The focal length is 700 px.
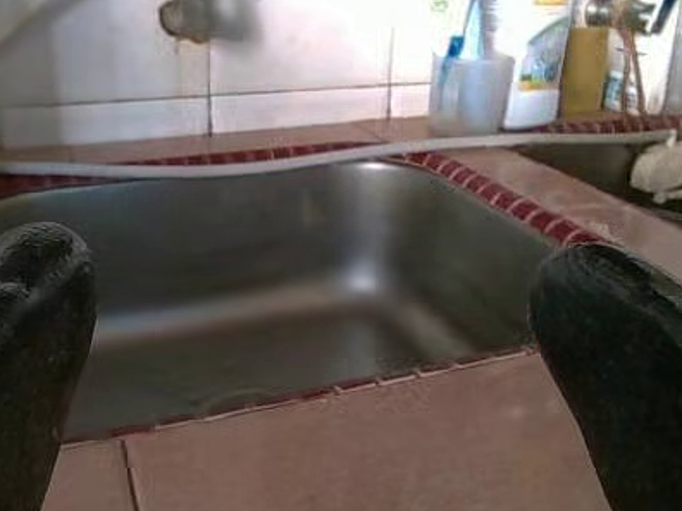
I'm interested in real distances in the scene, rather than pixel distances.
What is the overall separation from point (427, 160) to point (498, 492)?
395mm

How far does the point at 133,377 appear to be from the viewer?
0.541 meters

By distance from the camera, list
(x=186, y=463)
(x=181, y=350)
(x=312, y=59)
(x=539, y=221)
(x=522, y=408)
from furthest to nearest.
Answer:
(x=312, y=59), (x=181, y=350), (x=539, y=221), (x=522, y=408), (x=186, y=463)

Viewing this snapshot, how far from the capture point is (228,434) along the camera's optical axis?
0.869 ft

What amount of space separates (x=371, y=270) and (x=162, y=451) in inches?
16.09

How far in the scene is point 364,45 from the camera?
67.9 cm

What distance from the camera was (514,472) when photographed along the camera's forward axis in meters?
0.258

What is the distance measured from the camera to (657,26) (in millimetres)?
727

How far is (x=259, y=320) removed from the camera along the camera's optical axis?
621 mm

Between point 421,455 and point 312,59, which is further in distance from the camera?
point 312,59

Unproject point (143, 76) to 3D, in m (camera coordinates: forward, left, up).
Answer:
(0.596, 0.177, 0.160)

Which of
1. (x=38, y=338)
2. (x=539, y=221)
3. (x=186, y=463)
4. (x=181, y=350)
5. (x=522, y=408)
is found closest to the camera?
(x=38, y=338)

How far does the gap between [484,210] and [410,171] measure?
0.306 feet

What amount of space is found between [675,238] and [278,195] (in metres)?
0.305

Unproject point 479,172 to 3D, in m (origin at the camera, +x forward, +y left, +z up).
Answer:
(0.573, -0.112, 0.068)

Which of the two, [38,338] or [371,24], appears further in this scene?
[371,24]

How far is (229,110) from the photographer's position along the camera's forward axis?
0.643m

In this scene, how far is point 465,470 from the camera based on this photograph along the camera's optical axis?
0.257 m

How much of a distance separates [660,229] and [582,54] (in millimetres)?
344

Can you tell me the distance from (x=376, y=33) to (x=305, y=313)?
0.936 feet

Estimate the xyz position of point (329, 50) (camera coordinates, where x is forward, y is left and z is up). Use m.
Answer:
(0.665, 0.012, 0.200)

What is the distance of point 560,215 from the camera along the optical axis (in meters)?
0.496

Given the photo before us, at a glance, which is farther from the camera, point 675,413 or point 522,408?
point 522,408
